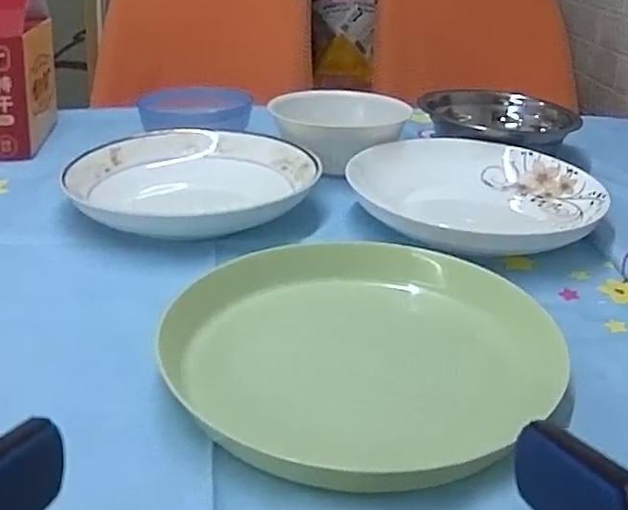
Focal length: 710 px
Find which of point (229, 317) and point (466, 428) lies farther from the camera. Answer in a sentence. Of the pair point (229, 317) and point (466, 428), the one farther out is point (229, 317).
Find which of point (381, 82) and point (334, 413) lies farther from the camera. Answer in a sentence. In terms of distance to the camera, between point (381, 82) and point (334, 413) the larger belongs to point (381, 82).
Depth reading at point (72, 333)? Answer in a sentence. The scene depth at point (72, 333) is 318 mm.
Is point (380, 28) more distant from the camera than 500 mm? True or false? True.
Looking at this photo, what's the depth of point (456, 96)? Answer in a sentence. In camera coordinates, point (456, 96) has a depth of 614 mm.
